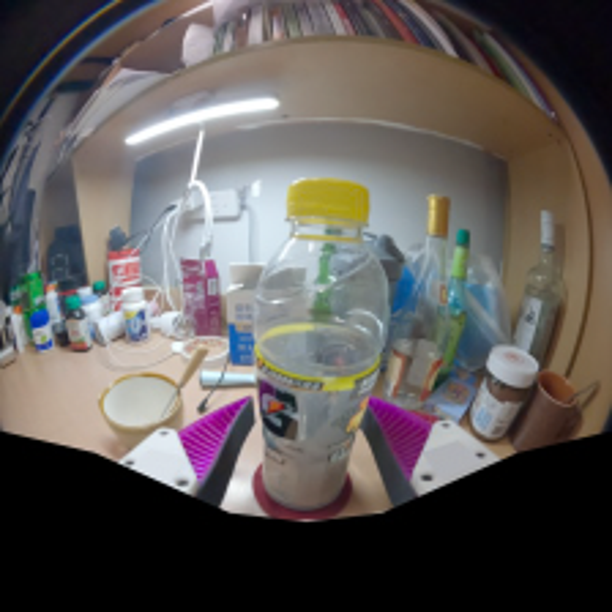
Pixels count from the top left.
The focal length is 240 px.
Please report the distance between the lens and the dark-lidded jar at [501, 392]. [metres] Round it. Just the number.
0.19
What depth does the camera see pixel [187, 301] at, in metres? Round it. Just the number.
0.47
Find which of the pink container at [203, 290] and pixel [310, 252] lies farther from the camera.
pink container at [203, 290]
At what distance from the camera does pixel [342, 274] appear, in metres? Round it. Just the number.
0.09
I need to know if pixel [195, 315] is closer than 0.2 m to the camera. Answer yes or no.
no
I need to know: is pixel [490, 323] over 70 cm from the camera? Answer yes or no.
no
